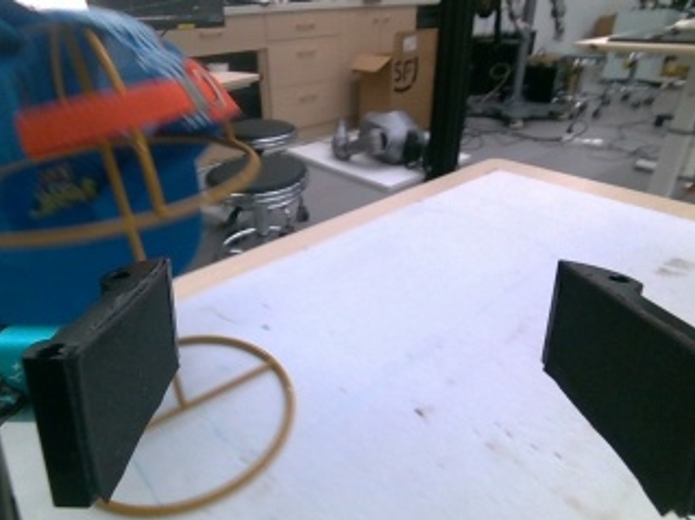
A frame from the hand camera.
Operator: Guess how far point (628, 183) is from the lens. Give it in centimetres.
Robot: It's 247.3 centimetres away.
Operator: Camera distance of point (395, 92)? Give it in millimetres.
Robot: I'd say 3047 millimetres.
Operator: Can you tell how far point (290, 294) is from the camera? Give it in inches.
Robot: That's 18.3 inches.
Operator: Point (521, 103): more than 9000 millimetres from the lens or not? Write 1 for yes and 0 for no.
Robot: 0
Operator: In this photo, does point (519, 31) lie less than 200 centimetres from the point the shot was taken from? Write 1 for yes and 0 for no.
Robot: 0
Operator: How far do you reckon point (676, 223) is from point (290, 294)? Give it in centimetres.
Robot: The distance is about 48.8 centimetres.
